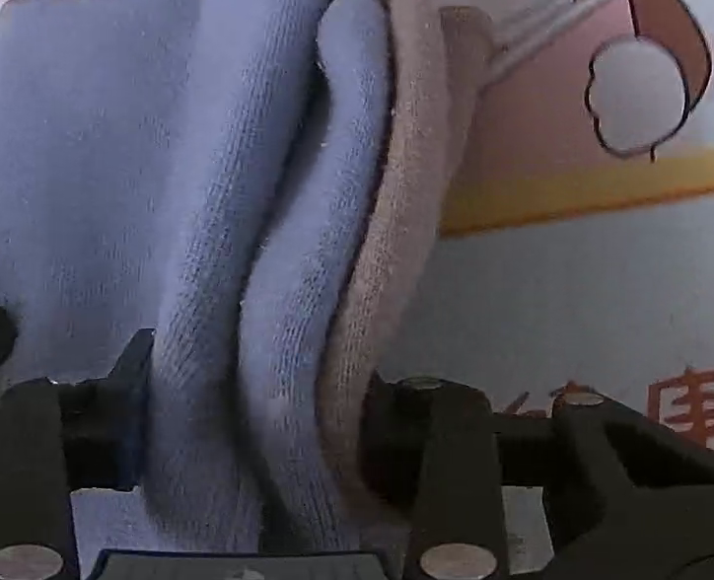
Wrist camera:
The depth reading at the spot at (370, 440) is 10 centimeters.
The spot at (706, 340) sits 17 centimeters from the camera.
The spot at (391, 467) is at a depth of 10 centimeters.
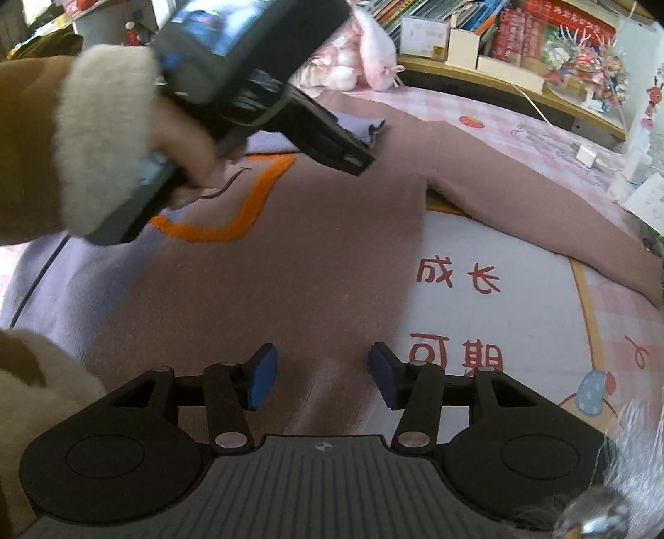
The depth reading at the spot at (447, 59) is 42 centimeters.
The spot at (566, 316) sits 17 centimeters from the camera.
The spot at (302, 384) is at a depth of 16 centimeters.
